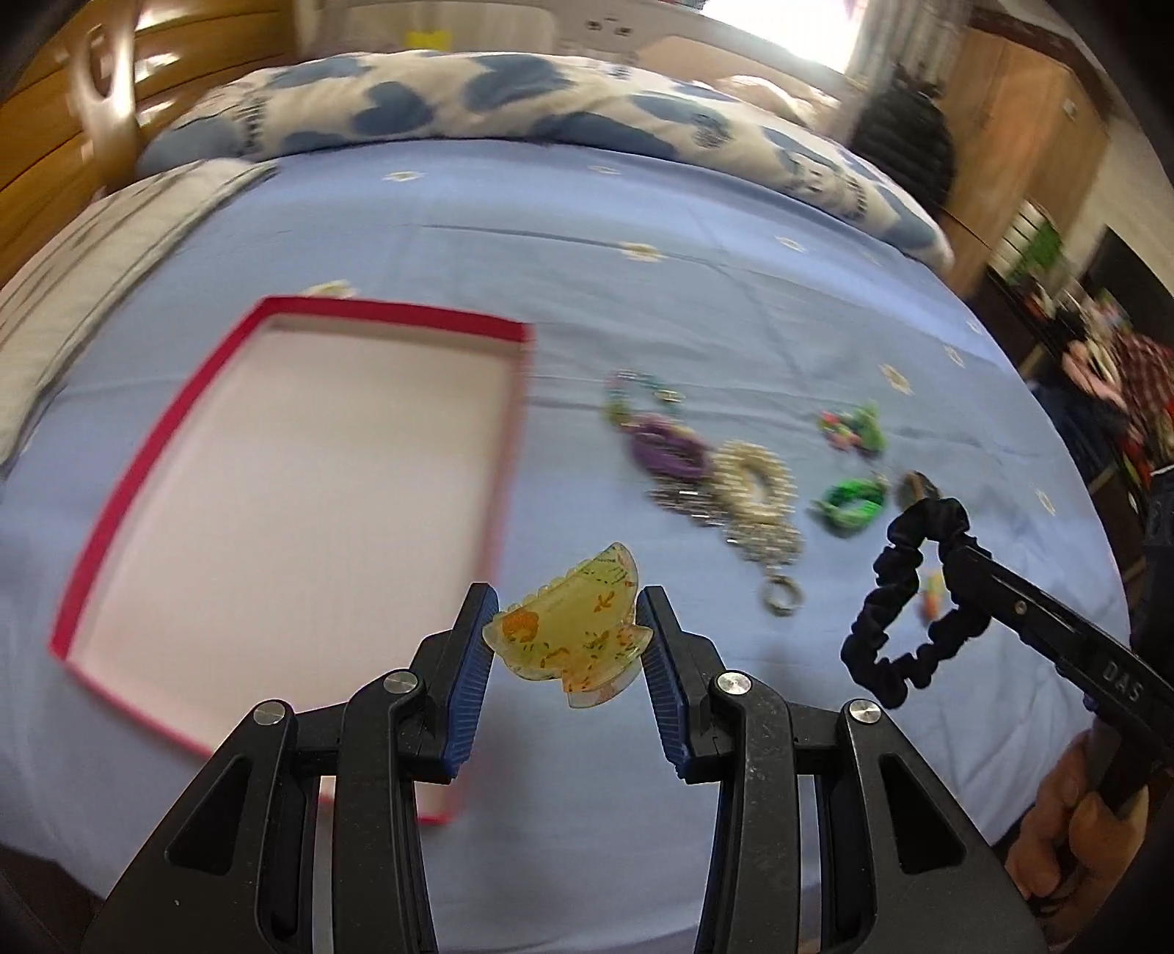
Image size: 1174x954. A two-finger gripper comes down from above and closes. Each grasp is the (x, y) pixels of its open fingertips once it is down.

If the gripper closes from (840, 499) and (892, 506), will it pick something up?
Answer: No

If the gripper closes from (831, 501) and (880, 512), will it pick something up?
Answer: No

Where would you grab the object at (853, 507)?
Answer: [[839, 478], [874, 538]]

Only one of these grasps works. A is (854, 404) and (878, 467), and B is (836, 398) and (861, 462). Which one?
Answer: A

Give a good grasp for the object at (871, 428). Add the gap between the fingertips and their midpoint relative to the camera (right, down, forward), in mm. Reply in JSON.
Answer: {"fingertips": [[847, 403], [882, 467]], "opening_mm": 71, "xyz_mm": [258, -44, 331]}

